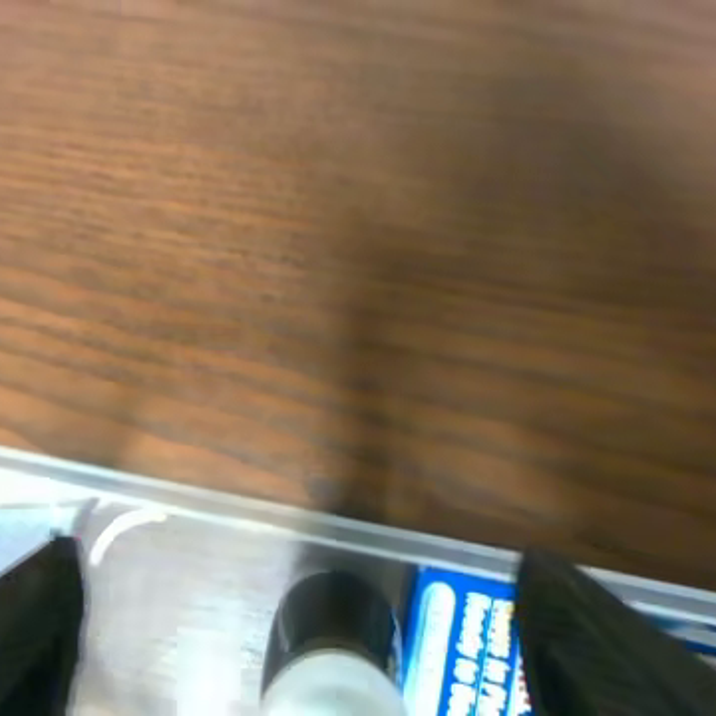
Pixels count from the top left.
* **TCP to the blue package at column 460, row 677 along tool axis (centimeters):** 5.8
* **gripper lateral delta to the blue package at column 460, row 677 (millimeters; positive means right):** +46
